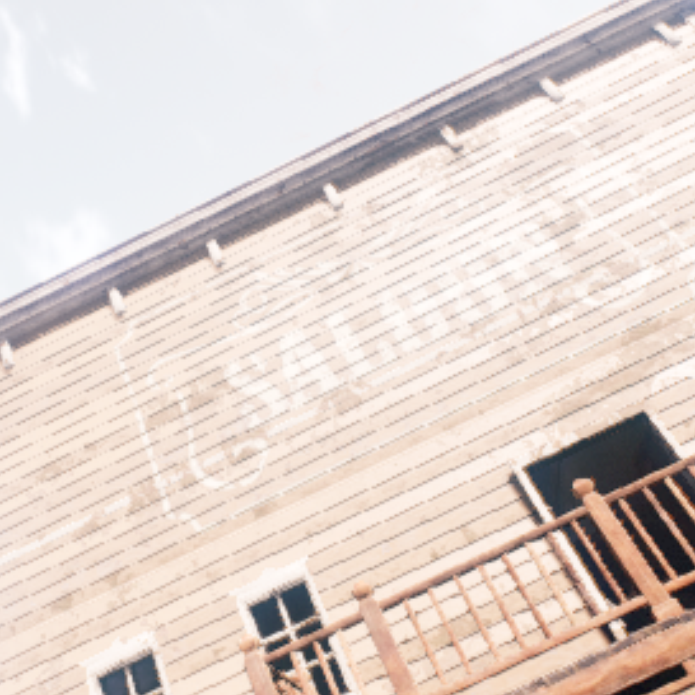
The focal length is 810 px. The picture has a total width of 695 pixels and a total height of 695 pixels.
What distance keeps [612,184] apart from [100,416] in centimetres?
787

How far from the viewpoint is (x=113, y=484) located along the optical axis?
10864mm

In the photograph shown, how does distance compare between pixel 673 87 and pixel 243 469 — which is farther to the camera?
pixel 673 87

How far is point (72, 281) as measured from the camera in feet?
40.1

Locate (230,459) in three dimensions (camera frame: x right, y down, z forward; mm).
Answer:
(-1592, 1447, 10755)

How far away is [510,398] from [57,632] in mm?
6331

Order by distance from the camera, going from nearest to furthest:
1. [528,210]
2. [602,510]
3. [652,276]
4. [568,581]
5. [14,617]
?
[602,510] → [568,581] → [14,617] → [652,276] → [528,210]

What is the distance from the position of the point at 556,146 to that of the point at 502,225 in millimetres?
1566

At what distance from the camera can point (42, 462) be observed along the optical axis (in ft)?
36.7

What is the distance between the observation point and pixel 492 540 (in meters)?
9.80

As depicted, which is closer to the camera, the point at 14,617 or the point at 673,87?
the point at 14,617

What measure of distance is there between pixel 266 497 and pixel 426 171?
5.44m

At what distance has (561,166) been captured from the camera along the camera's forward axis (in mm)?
12050

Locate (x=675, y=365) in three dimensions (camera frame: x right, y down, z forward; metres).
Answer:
(3.83, 0.16, 10.43)

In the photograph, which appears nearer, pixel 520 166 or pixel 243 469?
pixel 243 469

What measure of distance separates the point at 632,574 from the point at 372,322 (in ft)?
18.4

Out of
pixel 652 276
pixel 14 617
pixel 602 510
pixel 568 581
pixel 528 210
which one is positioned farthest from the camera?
pixel 528 210

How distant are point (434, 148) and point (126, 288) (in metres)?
5.24

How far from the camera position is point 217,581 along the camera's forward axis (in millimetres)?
10050

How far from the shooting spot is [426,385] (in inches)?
425

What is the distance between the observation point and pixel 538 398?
34.4ft

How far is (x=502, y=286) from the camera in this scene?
11.3 m

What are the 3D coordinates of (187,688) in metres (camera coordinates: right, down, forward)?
(-1.90, 3.88, 9.53)
